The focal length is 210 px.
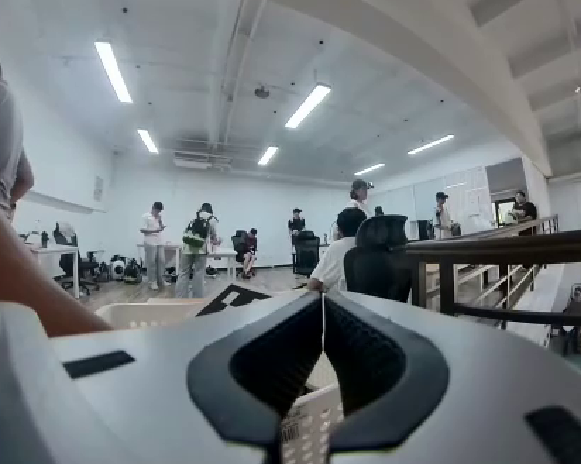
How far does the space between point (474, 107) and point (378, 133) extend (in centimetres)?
380.7

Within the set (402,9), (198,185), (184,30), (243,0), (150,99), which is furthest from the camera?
(198,185)

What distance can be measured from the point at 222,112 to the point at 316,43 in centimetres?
240.0

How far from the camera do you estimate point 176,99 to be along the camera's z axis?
3.25 metres

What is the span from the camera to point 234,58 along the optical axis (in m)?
2.41

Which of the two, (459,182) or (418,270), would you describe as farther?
(459,182)

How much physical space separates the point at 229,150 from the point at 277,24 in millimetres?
3786

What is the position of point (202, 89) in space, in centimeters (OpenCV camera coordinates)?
(-158.9, -232.7, 304.8)

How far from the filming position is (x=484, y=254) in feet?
1.75

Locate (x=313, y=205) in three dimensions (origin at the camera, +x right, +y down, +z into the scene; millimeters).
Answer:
(696, -798, 6394)

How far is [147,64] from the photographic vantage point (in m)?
2.23

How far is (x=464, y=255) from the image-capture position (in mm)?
595

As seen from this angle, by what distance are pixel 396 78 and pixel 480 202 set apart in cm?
330.0

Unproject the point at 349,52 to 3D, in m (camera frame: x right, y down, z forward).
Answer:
(0.789, -2.574, 2.329)

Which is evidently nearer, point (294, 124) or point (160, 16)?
point (160, 16)

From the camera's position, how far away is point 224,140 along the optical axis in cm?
491.9

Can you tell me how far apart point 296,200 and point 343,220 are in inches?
199.60

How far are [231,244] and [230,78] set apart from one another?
4160 mm

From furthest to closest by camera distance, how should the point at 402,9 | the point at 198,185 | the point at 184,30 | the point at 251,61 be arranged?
the point at 198,185 → the point at 251,61 → the point at 184,30 → the point at 402,9

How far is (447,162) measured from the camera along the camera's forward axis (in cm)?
417.2

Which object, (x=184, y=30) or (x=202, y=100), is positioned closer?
(x=184, y=30)

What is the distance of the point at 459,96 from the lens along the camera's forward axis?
120.5 cm

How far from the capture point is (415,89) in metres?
2.96
